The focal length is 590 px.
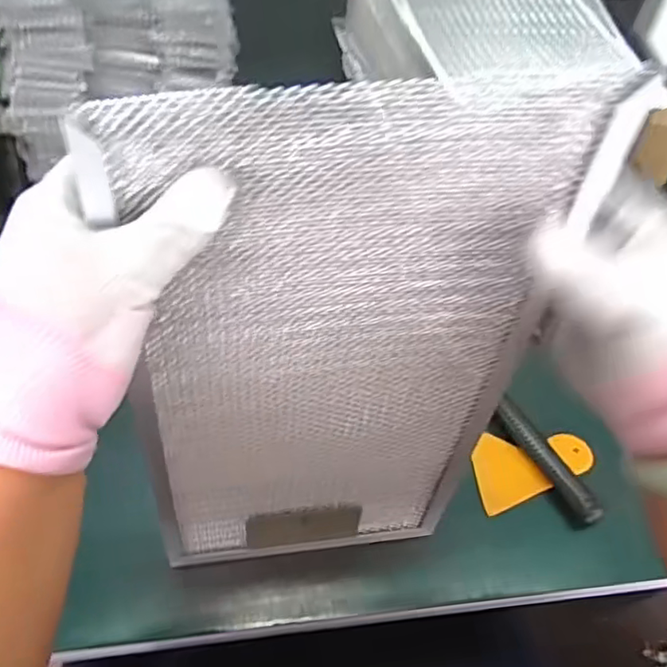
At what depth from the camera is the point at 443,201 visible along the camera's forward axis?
10.55 inches

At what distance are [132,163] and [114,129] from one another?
0.013 m

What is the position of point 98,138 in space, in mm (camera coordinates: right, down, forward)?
(-81, -66, 207)

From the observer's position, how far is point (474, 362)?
335 mm

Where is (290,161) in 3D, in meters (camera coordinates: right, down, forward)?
(-0.018, -0.063, 0.241)

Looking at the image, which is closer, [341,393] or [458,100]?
[458,100]

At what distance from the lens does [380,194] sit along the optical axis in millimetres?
260

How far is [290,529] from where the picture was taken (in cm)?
42.2

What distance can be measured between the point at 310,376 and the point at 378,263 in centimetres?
7.2

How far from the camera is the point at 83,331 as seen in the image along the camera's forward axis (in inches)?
7.90

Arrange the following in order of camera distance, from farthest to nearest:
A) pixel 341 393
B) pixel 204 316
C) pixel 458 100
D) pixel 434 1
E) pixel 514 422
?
pixel 434 1, pixel 514 422, pixel 341 393, pixel 204 316, pixel 458 100

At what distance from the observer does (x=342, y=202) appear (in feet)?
0.853

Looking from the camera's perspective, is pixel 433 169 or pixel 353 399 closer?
pixel 433 169

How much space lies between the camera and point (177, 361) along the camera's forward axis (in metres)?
0.289

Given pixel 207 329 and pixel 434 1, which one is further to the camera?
pixel 434 1

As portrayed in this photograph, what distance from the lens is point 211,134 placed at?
0.732ft

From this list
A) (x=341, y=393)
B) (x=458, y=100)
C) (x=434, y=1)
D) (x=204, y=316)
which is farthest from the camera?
(x=434, y=1)

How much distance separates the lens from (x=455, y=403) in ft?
1.177

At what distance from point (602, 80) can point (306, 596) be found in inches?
13.75

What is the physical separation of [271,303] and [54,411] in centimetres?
11.5

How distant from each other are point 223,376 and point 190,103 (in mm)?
134

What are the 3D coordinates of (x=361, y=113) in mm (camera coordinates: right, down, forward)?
(8, -77, 236)

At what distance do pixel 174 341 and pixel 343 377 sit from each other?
3.79 inches
